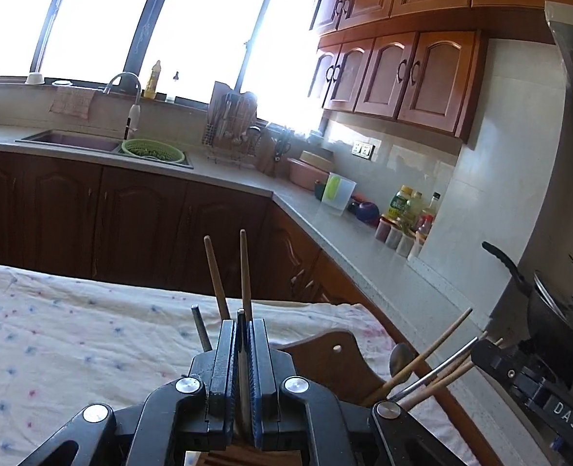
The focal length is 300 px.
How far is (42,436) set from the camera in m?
0.159

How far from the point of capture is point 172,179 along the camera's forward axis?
43.20 inches

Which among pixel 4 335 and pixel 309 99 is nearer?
pixel 4 335

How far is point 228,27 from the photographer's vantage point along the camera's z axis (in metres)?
1.536

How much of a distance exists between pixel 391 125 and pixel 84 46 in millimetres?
1765

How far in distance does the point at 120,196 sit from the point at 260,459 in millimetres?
1120

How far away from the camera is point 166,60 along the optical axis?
146.9 cm

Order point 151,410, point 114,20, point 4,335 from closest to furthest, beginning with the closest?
point 151,410
point 4,335
point 114,20

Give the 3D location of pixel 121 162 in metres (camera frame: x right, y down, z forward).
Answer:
(-0.613, -0.280, 0.988)

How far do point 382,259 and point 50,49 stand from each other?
2091mm

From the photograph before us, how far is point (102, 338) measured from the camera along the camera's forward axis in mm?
312

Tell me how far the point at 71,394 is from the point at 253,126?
1.472m

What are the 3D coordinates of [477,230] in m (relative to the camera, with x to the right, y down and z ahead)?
(0.567, -0.016, 0.753)

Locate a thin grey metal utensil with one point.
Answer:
(243, 374)

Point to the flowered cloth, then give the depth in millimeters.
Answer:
[25,360], 219 millimeters

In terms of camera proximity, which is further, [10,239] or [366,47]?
[366,47]

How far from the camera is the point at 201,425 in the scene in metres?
0.062

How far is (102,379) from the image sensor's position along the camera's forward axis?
0.258m

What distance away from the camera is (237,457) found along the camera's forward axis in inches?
6.37
